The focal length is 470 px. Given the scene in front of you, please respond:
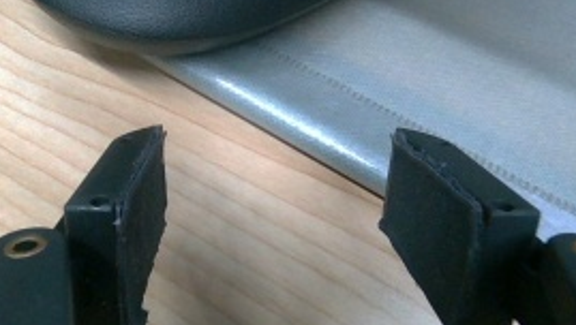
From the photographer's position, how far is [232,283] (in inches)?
4.55

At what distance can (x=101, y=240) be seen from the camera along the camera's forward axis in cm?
6.6

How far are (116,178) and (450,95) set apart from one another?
0.401 ft

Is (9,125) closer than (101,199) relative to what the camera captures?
No

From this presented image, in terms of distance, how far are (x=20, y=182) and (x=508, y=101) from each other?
154 mm

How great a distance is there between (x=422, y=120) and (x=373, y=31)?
0.041 metres

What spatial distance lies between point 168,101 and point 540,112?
0.123 meters

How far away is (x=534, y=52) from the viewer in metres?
0.181

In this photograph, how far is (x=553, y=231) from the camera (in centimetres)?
14.0

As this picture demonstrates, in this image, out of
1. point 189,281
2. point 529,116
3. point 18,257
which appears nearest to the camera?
point 18,257

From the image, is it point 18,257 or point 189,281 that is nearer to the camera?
point 18,257

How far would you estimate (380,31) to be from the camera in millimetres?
172

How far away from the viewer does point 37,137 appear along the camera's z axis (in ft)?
0.406

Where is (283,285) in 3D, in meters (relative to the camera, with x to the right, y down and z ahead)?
(-0.001, 0.031, 0.118)

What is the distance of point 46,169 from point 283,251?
0.068 m

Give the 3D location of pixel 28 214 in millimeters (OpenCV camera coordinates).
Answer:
(-66, 14, 112)

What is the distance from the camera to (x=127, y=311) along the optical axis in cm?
7.0

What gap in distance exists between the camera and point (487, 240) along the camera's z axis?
0.073m

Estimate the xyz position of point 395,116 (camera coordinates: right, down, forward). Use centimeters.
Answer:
(3.3, -1.5, 15.1)

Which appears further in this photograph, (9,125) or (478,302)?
(9,125)

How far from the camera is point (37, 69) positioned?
136mm

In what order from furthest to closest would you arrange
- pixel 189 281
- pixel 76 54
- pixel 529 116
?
pixel 529 116 > pixel 76 54 > pixel 189 281
